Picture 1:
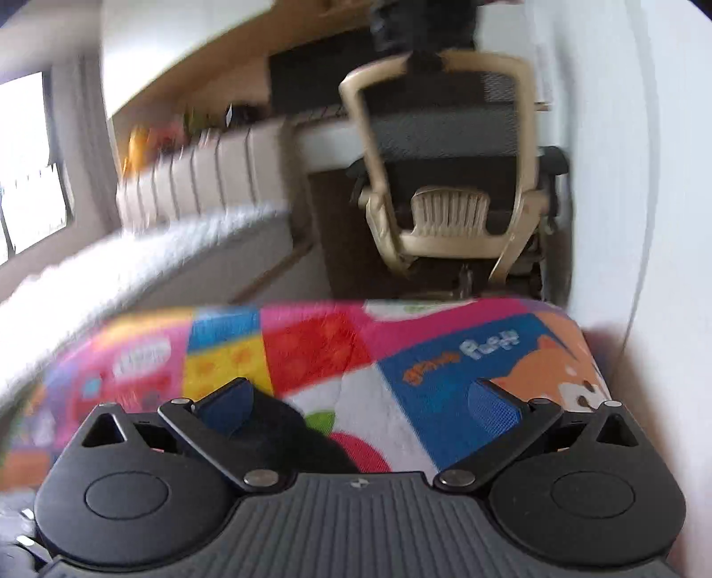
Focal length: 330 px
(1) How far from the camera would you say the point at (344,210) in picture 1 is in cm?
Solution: 150.2
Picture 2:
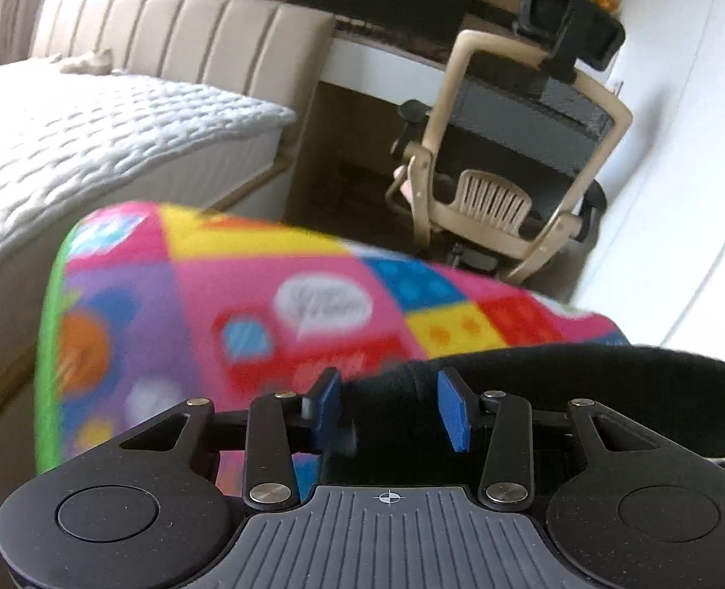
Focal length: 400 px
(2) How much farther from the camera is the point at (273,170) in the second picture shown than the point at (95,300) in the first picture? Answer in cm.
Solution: 49.1
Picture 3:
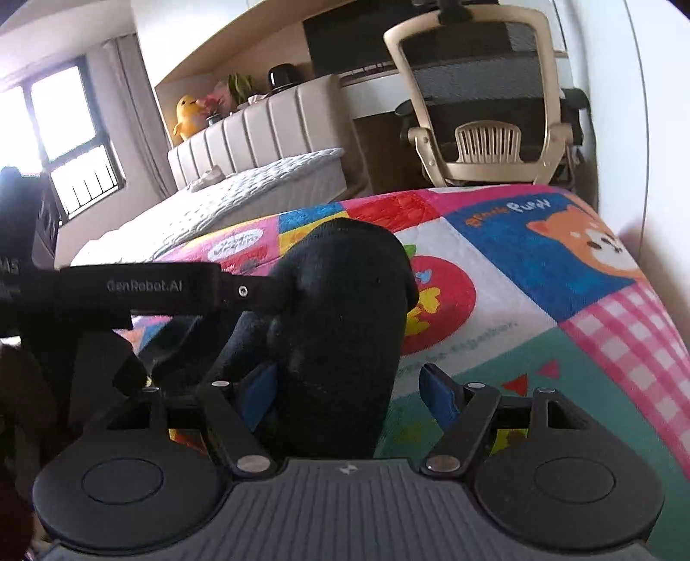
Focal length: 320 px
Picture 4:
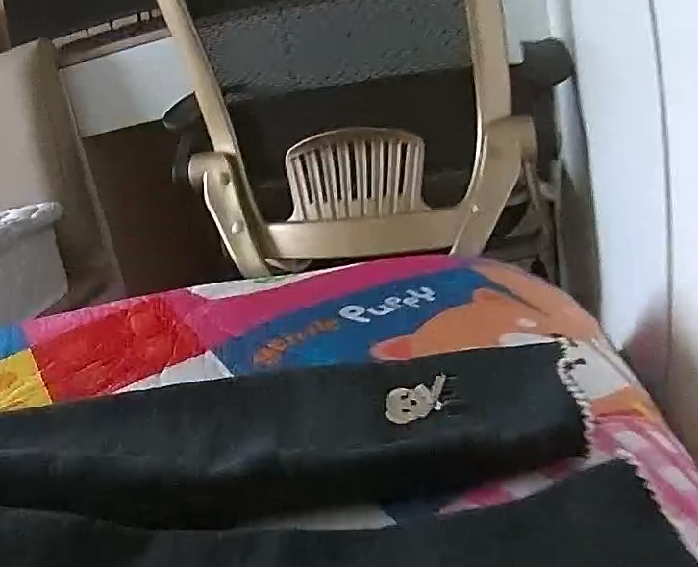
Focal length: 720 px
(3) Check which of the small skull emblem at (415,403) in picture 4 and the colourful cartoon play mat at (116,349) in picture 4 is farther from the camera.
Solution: colourful cartoon play mat
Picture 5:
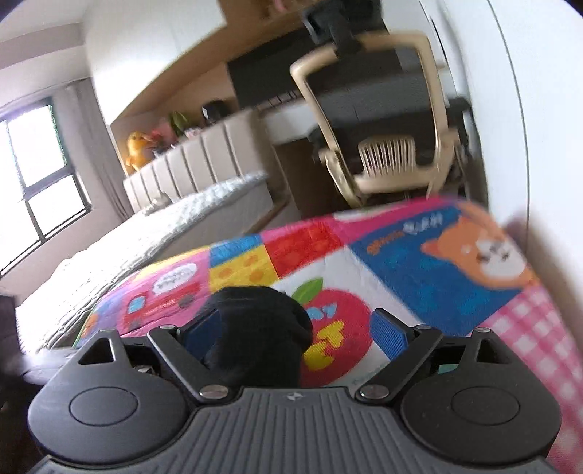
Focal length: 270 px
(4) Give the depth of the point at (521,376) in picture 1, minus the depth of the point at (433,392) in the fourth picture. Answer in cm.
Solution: -6.0
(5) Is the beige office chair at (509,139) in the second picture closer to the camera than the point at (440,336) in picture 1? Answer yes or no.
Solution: No
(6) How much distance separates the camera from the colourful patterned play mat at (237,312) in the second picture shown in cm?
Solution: 30.9
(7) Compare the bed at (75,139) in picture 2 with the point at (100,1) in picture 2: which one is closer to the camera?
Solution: bed at (75,139) in picture 2
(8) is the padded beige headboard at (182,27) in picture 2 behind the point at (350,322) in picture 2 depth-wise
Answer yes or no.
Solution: Yes
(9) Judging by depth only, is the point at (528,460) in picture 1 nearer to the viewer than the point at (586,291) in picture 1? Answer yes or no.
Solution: Yes
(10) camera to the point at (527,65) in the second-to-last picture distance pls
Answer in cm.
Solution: 96.1
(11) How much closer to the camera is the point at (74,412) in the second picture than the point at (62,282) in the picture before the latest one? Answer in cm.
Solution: 111.7
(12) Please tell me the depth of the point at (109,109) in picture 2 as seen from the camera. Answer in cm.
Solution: 71.7
